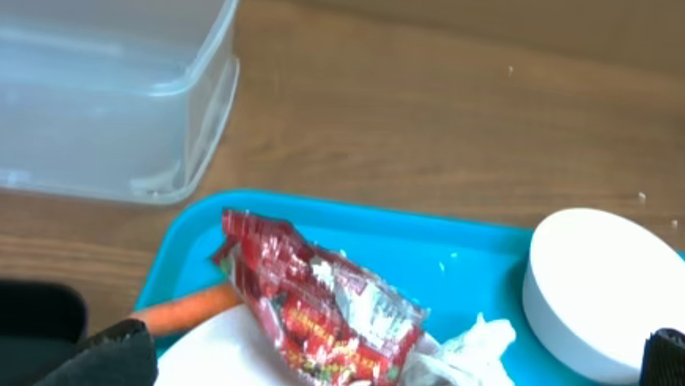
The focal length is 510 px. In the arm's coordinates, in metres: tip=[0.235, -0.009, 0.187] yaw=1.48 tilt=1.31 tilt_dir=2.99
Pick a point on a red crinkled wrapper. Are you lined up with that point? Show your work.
Red crinkled wrapper: pixel (340, 323)
Spot straight below the gripper: below the picture
Error right in the picture ≈ 0.004 m
Error up in the picture ≈ 0.103 m
Picture right, in the arm's axes = (cos(yaw), sin(yaw)) = (cos(1.48), sin(1.48)) = (0.091, 0.996)
Picture up, in the arm's axes = (-sin(yaw), cos(yaw)) = (-0.996, 0.091)
Move = error right × picture right + error up × picture up = 0.004 × (0.091, 0.996) + 0.103 × (-0.996, 0.091) = (-0.102, 0.013) m
Target = tip + move = (0.235, -0.009) + (-0.102, 0.013) = (0.133, 0.004) m
Distance to move = √((-0.102)² + 0.013²) = 0.103 m
Lined up (within 0.02 m)? 0.103 ≥ 0.02, so no
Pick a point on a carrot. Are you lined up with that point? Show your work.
Carrot: pixel (180, 314)
Spot straight below the gripper: below the picture
Error right in the picture ≈ -0.079 m
Error up in the picture ≈ 0.100 m
Picture right, in the arm's axes = (cos(yaw), sin(yaw)) = (cos(1.48), sin(1.48)) = (0.091, 0.996)
Picture up, in the arm's axes = (-sin(yaw), cos(yaw)) = (-0.996, 0.091)
Move = error right × picture right + error up × picture up = -0.079 × (0.091, 0.996) + 0.100 × (-0.996, 0.091) = (-0.107, -0.070) m
Target = tip + move = (0.235, -0.009) + (-0.107, -0.070) = (0.128, -0.079) m
Distance to move = √((-0.107)² + (-0.070)²) = 0.128 m
Lined up (within 0.02 m)? 0.128 ≥ 0.02, so no
